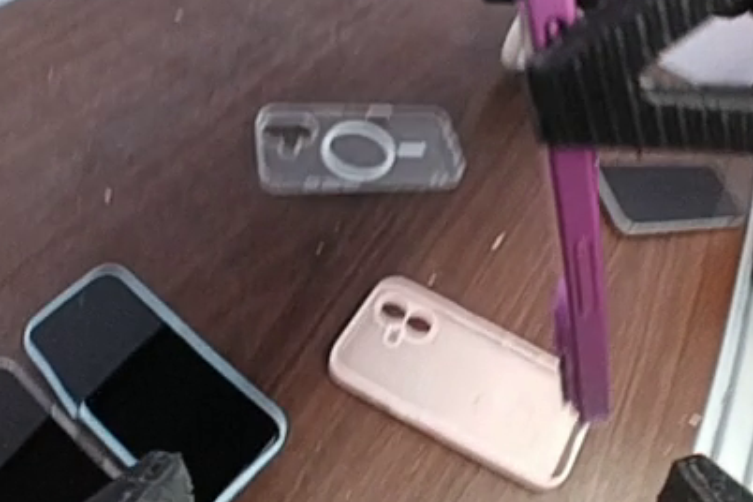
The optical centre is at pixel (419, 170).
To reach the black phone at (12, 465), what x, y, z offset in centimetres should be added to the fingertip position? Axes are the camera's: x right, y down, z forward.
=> [-20.9, 9.7, 15.7]
